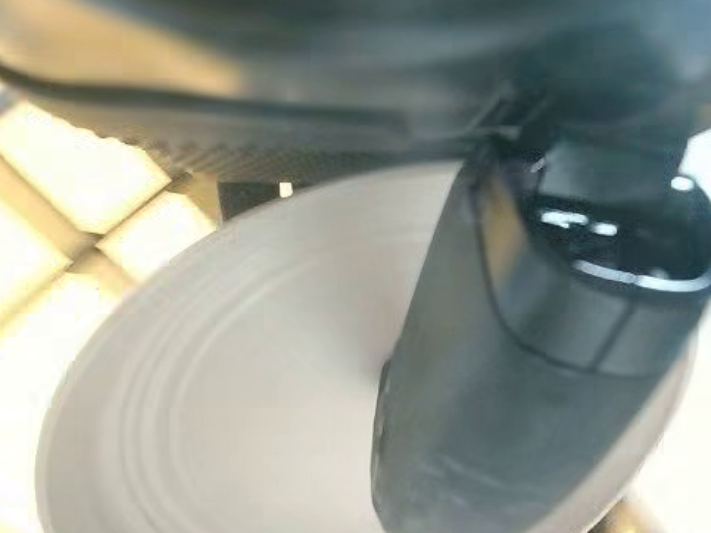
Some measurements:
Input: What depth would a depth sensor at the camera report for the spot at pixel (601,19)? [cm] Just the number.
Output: 4.9
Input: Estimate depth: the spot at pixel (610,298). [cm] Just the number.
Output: 3.9
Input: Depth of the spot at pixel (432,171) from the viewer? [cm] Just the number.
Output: 7.2
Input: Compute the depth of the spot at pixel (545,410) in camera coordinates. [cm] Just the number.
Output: 4.7
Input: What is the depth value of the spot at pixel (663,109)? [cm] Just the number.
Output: 5.7
